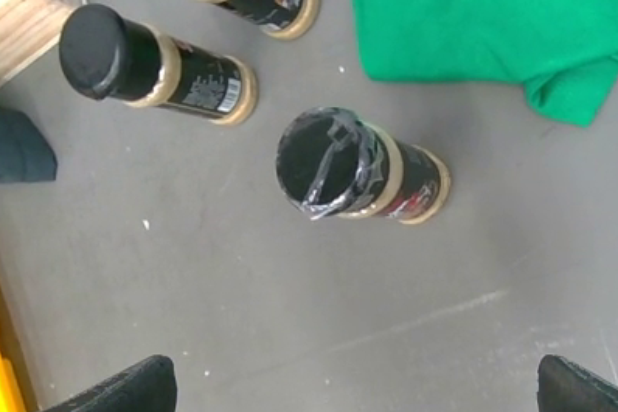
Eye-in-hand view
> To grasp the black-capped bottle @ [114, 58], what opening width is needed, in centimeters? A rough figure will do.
3 centimeters
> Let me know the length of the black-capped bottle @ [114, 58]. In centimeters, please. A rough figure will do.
11 centimeters
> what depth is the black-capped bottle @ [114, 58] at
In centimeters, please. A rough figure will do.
27 centimeters
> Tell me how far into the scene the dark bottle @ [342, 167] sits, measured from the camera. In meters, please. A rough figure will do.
0.22 meters
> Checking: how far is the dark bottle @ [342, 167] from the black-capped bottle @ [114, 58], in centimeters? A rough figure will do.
12 centimeters
